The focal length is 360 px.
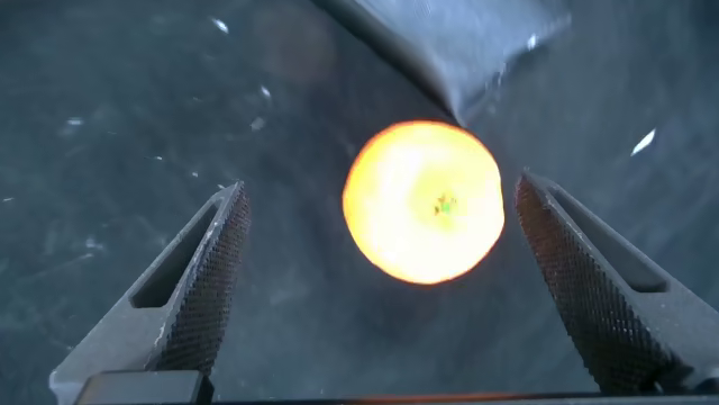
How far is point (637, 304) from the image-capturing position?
0.231 feet

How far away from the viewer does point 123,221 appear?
169mm

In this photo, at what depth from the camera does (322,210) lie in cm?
18.9

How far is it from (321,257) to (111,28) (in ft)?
0.476

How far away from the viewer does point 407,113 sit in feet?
0.643

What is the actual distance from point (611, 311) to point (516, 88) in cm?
16.5

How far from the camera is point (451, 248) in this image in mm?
151

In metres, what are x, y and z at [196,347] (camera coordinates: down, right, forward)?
(0.033, -0.035, 0.081)

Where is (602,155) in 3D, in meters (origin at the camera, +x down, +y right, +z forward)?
(-0.028, 0.157, 0.225)

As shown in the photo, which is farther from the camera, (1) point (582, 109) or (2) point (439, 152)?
(1) point (582, 109)

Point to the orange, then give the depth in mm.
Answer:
(421, 205), 147 mm

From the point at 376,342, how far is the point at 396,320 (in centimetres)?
1.6

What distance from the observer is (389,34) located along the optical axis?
18.0 centimetres

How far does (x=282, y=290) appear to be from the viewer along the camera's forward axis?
18.7 cm

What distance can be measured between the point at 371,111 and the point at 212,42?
8.4 centimetres

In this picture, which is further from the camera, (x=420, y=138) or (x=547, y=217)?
(x=420, y=138)

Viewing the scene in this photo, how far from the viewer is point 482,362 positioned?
21.4 cm

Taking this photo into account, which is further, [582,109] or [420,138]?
[582,109]
